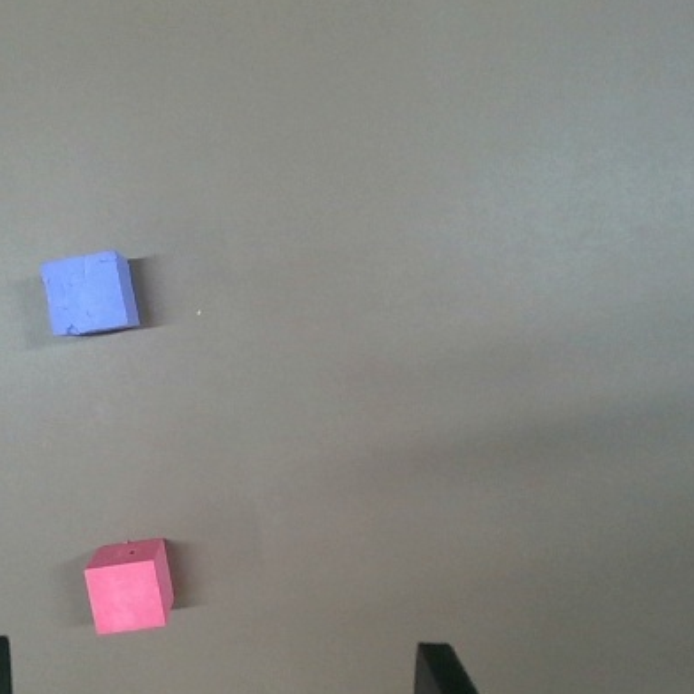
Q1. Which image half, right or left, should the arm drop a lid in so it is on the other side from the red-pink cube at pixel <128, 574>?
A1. right

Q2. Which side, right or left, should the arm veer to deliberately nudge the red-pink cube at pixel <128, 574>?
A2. left

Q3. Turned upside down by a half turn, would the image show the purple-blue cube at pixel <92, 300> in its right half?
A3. yes

